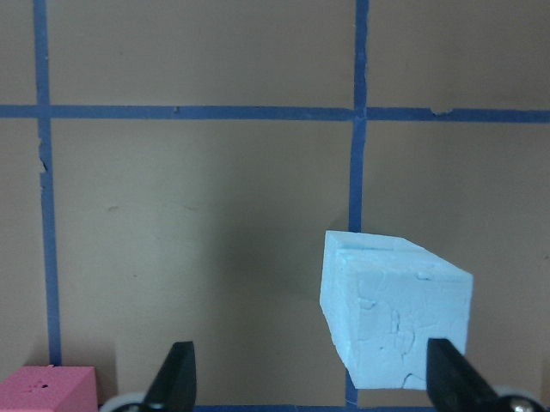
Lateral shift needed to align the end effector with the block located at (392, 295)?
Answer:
Just about 1.7 in to the right.
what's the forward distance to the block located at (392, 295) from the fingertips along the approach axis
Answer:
About 1.5 in.
